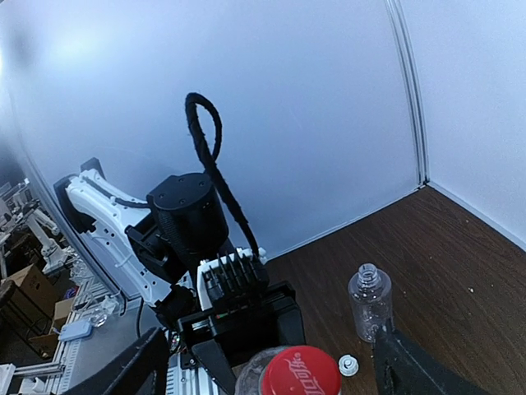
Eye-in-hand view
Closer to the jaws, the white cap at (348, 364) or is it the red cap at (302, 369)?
Pretty sure it's the red cap.

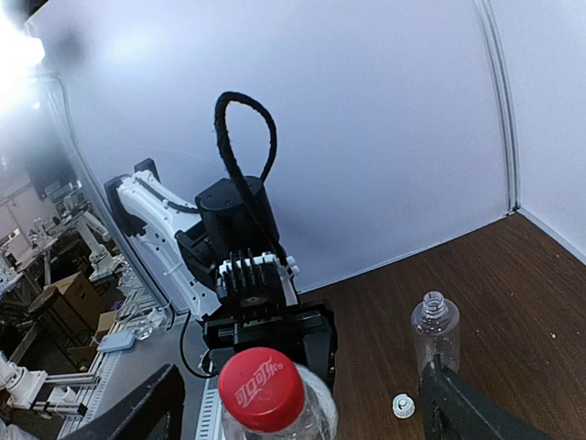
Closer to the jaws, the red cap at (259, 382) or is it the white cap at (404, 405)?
Pretty sure it's the red cap.

